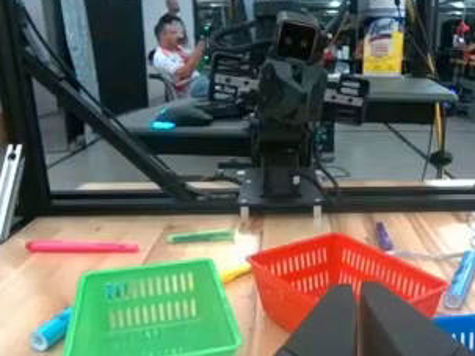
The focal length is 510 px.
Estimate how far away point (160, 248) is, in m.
0.64
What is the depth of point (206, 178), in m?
0.94
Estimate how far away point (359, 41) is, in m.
1.40
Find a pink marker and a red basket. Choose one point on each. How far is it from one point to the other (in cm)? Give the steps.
Pink marker: at (50, 245), depth ≈ 62.9 cm
Red basket: at (298, 268), depth ≈ 50.4 cm
Gap across the image ≈ 31.1 cm
Depth gap = 62.9 - 50.4 = 12.5 cm
Straight-line distance = sqrt(gap across the image^2 + depth gap^2) = sqrt(31.1^2 + 12.5^2) = 33.5 cm
